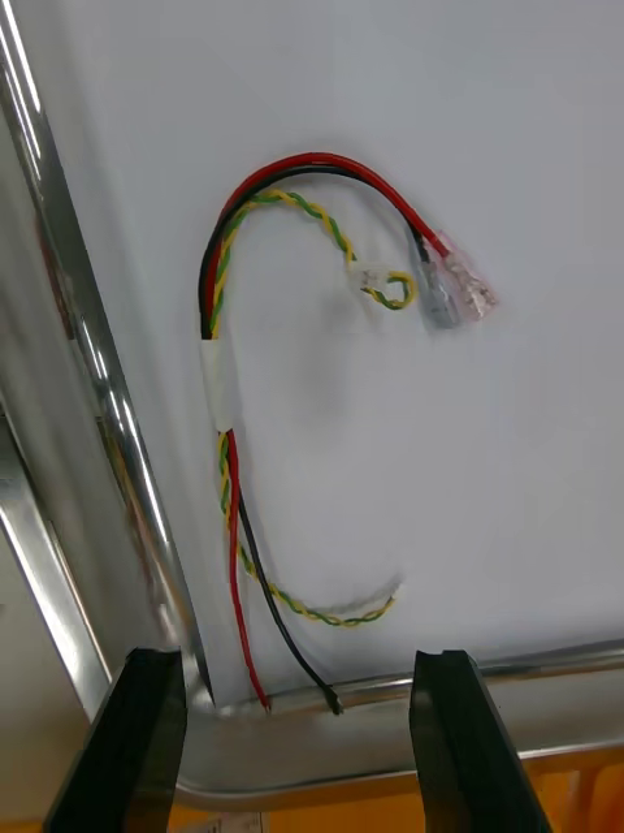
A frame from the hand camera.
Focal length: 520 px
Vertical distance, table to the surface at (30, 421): 0.023 m
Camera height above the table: 0.126 m
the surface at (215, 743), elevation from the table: 0.016 m
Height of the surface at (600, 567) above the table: 0.000 m
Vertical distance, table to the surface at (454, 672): 0.060 m
